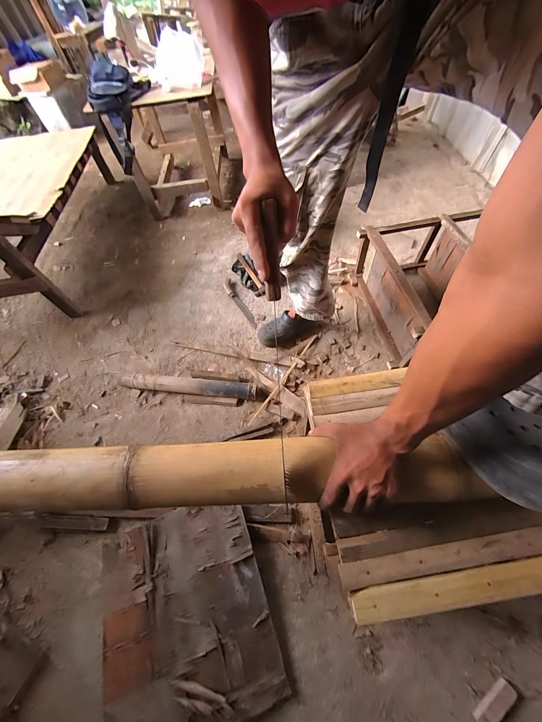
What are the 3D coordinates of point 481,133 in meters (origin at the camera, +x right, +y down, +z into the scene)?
(1.237, -1.341, 1.502)

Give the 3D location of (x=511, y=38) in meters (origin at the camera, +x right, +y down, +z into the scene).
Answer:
(0.220, -0.295, 0.234)

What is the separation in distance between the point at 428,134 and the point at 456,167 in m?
0.475

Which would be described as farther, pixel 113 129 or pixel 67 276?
pixel 67 276

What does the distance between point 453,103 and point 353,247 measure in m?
1.369

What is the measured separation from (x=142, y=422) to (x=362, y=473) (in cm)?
85.1

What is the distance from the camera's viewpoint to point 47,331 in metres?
1.249

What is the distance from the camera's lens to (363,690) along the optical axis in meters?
0.590

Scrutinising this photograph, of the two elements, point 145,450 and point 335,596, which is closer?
point 145,450

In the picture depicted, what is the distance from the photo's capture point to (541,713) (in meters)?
0.554

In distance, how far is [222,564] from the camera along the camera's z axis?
2.278 ft

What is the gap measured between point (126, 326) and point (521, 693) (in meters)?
1.700

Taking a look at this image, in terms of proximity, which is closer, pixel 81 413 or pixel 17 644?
pixel 17 644

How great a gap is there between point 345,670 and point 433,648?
0.220m

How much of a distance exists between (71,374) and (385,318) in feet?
4.474

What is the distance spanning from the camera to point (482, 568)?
1.225ft

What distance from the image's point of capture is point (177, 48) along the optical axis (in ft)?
3.837

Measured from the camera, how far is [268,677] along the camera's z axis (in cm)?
59.2

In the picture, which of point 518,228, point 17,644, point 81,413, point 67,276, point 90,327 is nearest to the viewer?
point 518,228

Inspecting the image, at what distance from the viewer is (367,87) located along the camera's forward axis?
0.363 metres

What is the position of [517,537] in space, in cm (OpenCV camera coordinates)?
(37.2, 26.6, 38.6)

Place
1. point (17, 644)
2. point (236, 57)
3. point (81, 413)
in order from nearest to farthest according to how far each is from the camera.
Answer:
point (236, 57) < point (17, 644) < point (81, 413)

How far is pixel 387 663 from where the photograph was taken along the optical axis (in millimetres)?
611
